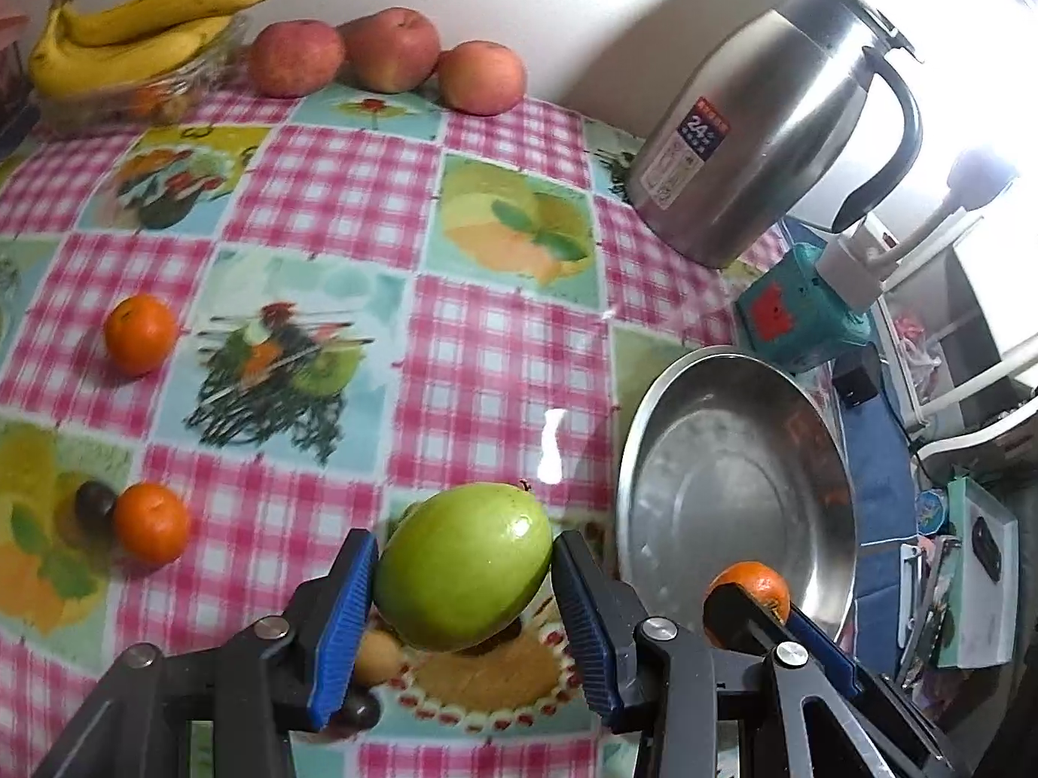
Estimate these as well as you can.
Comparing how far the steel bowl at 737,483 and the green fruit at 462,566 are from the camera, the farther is the steel bowl.
